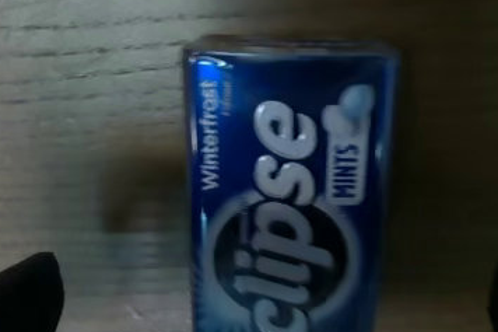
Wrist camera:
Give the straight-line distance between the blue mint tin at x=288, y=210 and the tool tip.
Approximately 22 mm
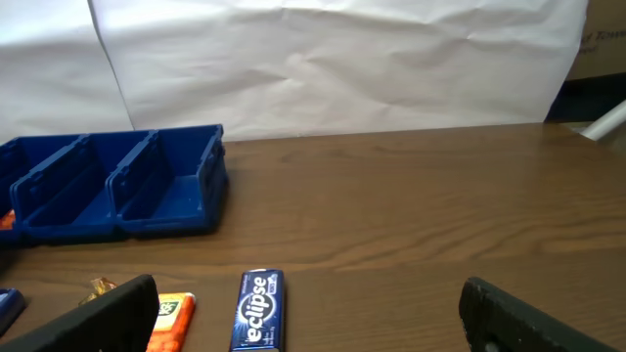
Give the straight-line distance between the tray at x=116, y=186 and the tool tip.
Approximately 333 mm
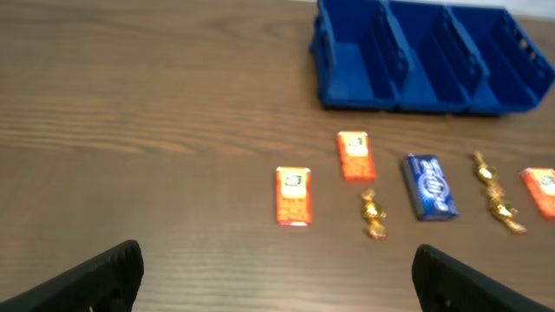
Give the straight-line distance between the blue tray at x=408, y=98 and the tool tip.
Approximately 354 mm
